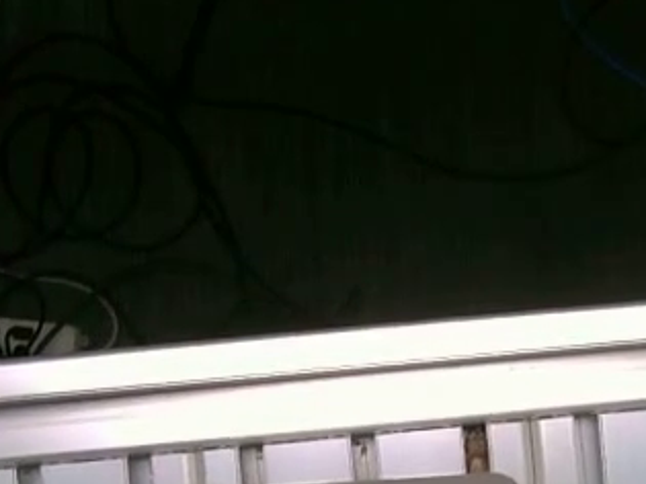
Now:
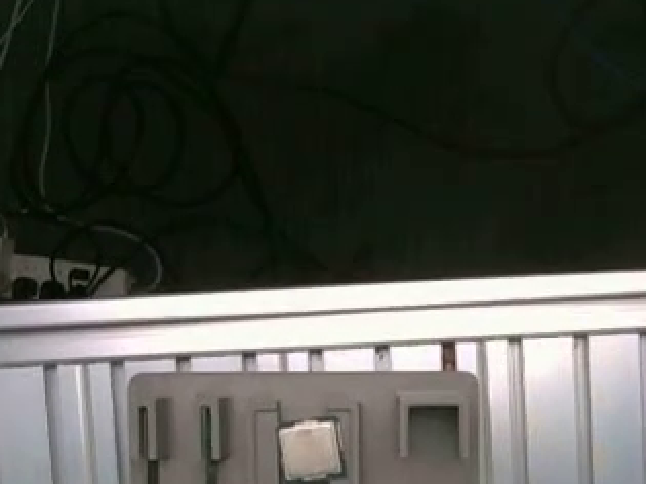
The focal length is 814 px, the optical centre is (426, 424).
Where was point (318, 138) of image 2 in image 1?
[295, 167]
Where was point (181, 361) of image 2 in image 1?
[24, 480]
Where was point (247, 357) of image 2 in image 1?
[133, 469]
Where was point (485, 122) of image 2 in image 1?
[487, 141]
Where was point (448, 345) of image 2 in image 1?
[471, 428]
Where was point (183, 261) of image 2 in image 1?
[144, 314]
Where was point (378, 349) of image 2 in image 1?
[356, 439]
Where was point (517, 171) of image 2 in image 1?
[527, 196]
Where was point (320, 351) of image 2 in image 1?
[260, 446]
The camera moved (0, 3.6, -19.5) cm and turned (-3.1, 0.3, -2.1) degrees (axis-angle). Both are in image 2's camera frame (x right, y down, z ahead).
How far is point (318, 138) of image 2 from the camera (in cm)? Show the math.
Same point in image 1: (295, 167)
Lens distortion: small
Without the rotation = (295, 167) rotated by (3.1, -0.3, 2.1) degrees = (299, 113)
Shift in y = 113 − 138 = -25 px
Pixels from centre = 113 − 424 = -311 px
Depth = (focal length × move down − pixels from centre × move ahead) ÷ shift = (814 × 3.6 − (-311) × (-19.5)) ÷ (-25) = (2930.4 − 6064.5) ÷ (-25) = -3134.1 ÷ (-25) = 125.4 cm
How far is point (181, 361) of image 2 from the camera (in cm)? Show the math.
Same point in image 1: (24, 480)
Lens distortion: small
Without the rotation = (24, 480) rotated by (3.1, -0.3, 2.1) degrees = (18, 421)
Shift in x = 18 − 181 = -163 px
Pixels from centre = 18 − 426 = -408 px
Depth = (focal length × move right − pixels from centre × move ahead) ÷ shift = (814 × 0 − (-408) × (-19.5)) ÷ (-163) = (0 − 7956) ÷ (-163) = -7956 ÷ (-163) = 48.8 cm
